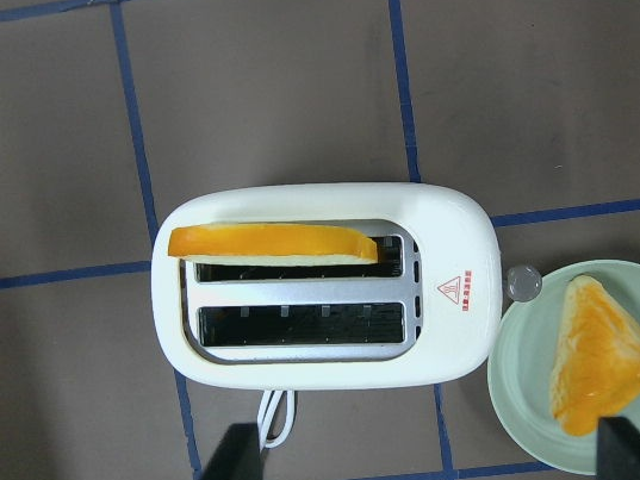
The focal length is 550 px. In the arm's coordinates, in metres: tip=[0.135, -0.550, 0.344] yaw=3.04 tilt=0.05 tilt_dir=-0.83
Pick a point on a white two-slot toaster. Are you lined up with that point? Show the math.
White two-slot toaster: pixel (411, 319)
Going straight down, the gripper lands at: (415, 300)
Error right in the picture ≈ -0.003 m
Error up in the picture ≈ -0.011 m
Picture right, in the arm's axes = (cos(yaw), sin(yaw)) = (cos(3.04), sin(3.04)) = (-0.995, 0.101)
Picture up, in the arm's axes = (-sin(yaw), cos(yaw)) = (-0.101, -0.995)
Move = error right × picture right + error up × picture up = -0.003 × (-0.995, 0.101) + (-0.011) × (-0.101, -0.995) = (0.004, 0.011) m
Goal = tip + move = (0.135, -0.550) + (0.004, 0.011) = (0.139, -0.539) m
Distance to move = √(0.004² + 0.011²) = 0.012 m
Lined up (within 0.02 m)? 0.012 < 0.02, so yes
